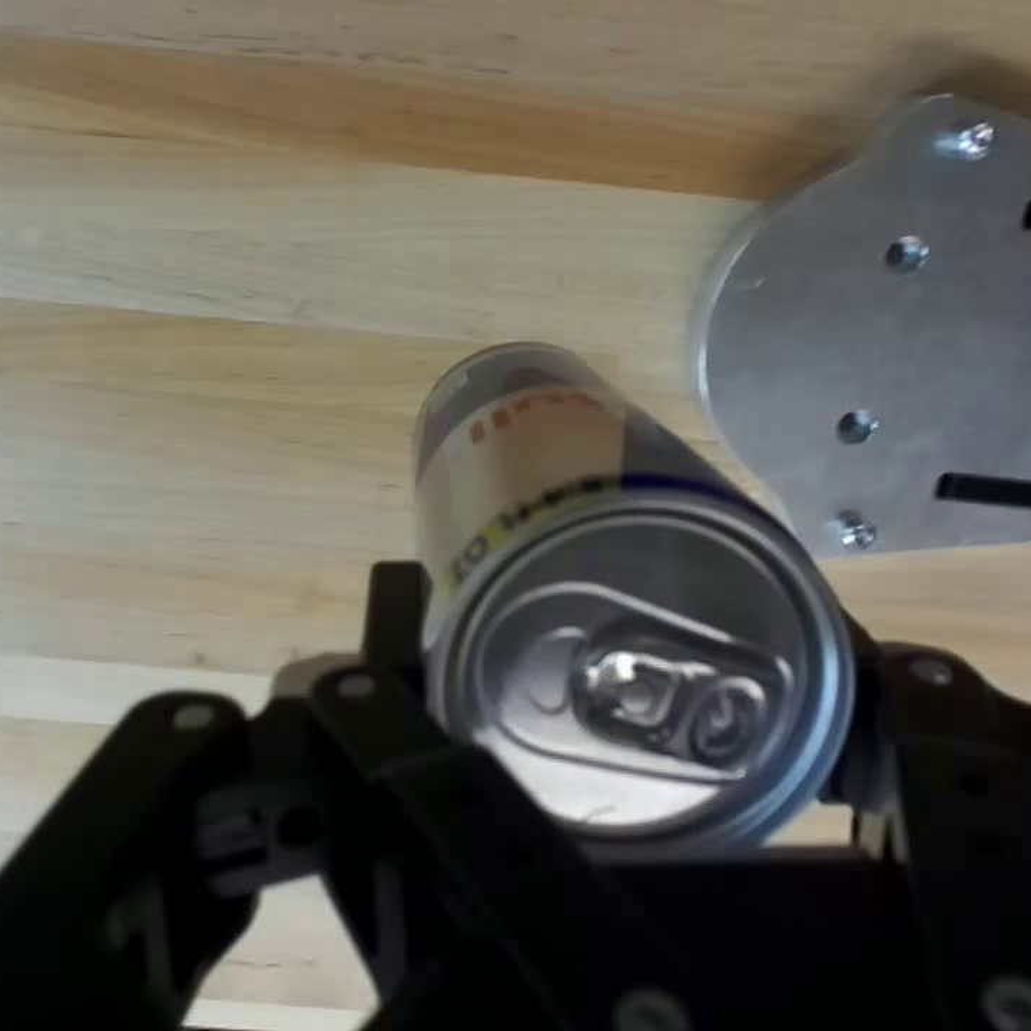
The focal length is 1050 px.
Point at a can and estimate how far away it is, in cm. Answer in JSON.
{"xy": [639, 642], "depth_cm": 14.0}
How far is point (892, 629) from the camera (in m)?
0.49
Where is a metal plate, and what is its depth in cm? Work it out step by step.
Position in the image: (1007, 352)
Edge pixels: (987, 108), (1008, 541)
Size in pixels = √((1008 - 987)² + (541 - 108)²) = 434 px
True size ≈ 18.1 cm
Depth = focal length · true size / size in pixels = 1050 · 18.1 / 434 = 43.8 cm
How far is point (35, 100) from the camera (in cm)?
40.9
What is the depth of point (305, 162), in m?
0.42
